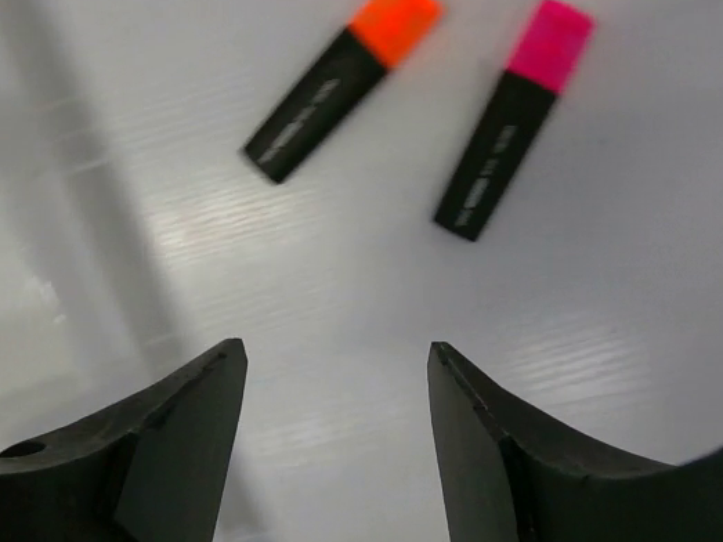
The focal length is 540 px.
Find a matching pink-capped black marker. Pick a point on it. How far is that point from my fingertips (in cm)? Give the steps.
Where the fingertips would meet: at (333, 354), depth: about 14.9 cm
Matching pink-capped black marker: at (543, 60), depth: about 22.7 cm
Forward = object depth - fingertip depth = 22.7 - 14.9 = 7.8 cm
Right of the fingertips: about 8.5 cm
Down from the fingertips: about -11.4 cm
Distance = sqrt(forward^2 + right^2 + down^2) = sqrt(7.8^2 + 8.5^2 + (-11.4)^2) = 16.2 cm
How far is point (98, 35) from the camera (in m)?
0.248
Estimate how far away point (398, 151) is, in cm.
25.2
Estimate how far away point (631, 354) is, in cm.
26.6
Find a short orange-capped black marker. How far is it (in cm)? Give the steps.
Pixel: (396, 18)
Opposite edges: (319, 57), (362, 96)
Span in the image = sqrt((362 - 319)^2 + (96 - 57)^2) = 58 px
True span: about 2.5 cm
Distance from the camera = focal length * true span / span in the image = 540 * 2.5 / 58 = 23.3 cm
